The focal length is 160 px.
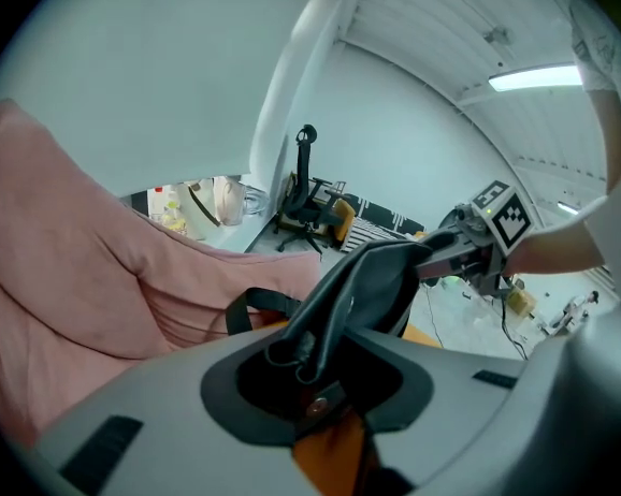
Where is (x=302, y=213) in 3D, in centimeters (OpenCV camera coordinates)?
(-7.5, -32.6, 148.3)

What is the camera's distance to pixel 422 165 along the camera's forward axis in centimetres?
207.3

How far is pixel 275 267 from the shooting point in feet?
1.154

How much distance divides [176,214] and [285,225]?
4.982ft

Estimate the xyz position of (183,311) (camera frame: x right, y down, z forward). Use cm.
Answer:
(-18.8, 9.4, 19.5)

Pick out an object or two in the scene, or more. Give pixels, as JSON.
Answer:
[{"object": "black strap", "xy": [259, 301]}]

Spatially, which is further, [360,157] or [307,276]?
[360,157]

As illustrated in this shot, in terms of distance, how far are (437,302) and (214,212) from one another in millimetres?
2549

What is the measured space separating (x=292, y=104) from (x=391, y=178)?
72.07 inches

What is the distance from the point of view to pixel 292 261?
1.282 feet

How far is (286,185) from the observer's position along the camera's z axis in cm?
215.0

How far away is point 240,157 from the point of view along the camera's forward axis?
97.8 centimetres

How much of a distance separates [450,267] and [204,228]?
855 mm

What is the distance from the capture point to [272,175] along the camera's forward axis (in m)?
1.255

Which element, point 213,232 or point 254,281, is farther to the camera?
point 213,232

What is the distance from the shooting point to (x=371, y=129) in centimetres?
188.1

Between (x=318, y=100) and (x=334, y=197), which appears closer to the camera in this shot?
(x=334, y=197)

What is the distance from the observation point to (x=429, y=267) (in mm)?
193
